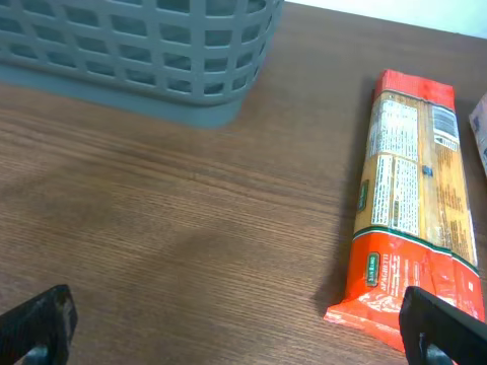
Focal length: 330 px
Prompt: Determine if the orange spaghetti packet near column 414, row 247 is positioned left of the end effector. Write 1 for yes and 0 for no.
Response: 0

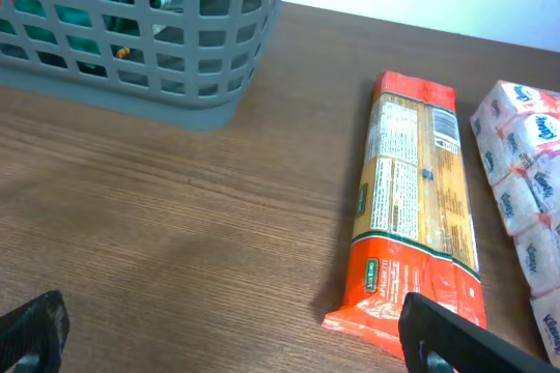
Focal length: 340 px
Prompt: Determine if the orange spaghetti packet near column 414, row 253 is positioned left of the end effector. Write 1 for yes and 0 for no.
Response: 0

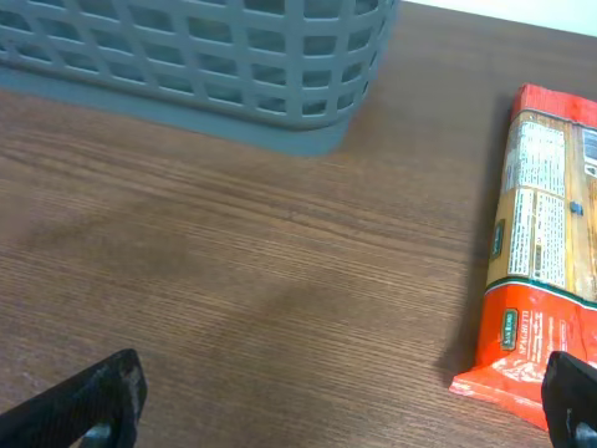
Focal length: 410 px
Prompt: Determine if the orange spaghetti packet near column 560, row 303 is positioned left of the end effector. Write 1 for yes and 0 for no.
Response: 0

